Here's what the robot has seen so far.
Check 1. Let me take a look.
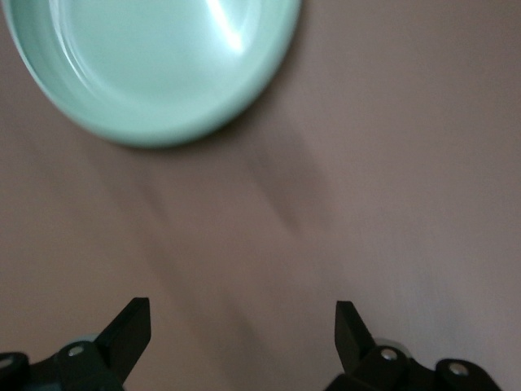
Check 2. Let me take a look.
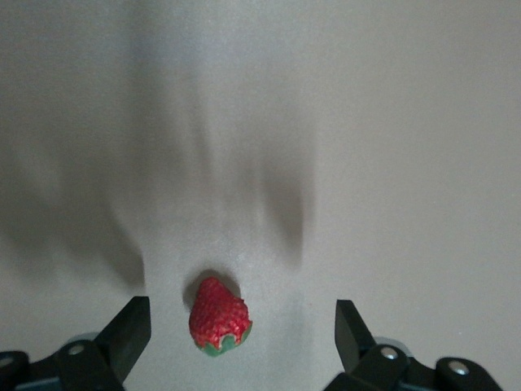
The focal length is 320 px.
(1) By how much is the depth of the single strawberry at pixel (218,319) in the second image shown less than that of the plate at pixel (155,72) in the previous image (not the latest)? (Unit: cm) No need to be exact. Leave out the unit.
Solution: 7
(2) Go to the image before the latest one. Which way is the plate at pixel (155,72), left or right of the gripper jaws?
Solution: left
